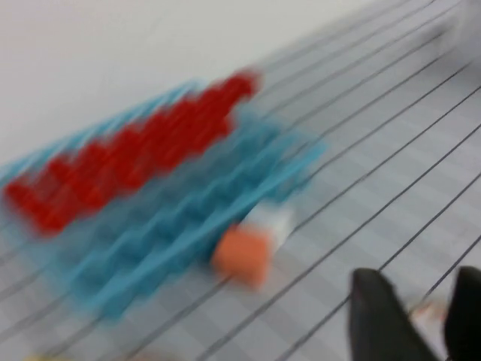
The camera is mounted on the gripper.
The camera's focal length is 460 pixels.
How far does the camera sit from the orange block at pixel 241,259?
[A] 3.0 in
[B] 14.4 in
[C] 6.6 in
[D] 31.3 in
[B] 14.4 in
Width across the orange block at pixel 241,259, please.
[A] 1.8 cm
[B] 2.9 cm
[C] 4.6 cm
[C] 4.6 cm
